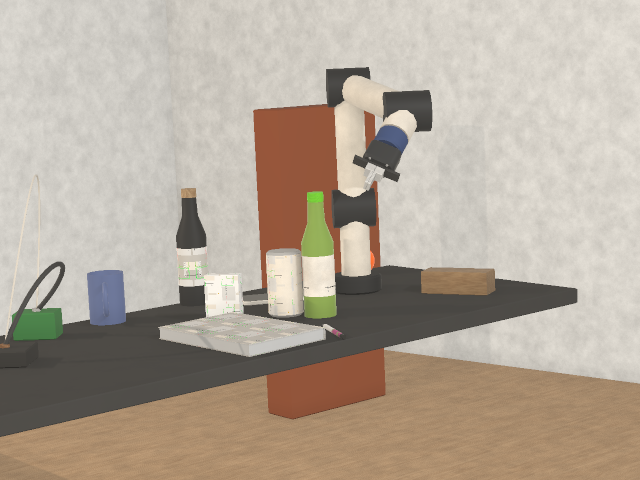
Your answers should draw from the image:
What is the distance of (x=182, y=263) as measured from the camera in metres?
2.789

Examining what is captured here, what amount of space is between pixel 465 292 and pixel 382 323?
1.007 feet

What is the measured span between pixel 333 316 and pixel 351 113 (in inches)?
17.41

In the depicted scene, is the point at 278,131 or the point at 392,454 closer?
the point at 392,454

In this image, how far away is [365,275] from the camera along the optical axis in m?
2.858

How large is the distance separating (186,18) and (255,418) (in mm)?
2200

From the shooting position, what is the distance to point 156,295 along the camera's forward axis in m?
6.364

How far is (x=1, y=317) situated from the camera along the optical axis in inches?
225.33

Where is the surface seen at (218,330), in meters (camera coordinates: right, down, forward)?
(-0.175, 0.156, 2.428)

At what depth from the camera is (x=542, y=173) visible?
16.887 feet

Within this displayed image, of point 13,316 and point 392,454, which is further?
point 392,454

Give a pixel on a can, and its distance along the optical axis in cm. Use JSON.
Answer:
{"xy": [284, 282], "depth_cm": 261.9}

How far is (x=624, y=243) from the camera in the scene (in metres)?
4.965

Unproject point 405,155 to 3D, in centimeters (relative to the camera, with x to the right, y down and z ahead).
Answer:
(33.6, -33.2, 554.6)

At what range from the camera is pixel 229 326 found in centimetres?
245.9

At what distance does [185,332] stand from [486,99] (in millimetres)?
3042

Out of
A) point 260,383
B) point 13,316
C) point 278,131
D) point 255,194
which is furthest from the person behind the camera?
point 255,194

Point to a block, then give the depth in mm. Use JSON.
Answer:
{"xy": [458, 281], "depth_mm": 2784}

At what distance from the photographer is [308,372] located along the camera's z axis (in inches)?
186.83
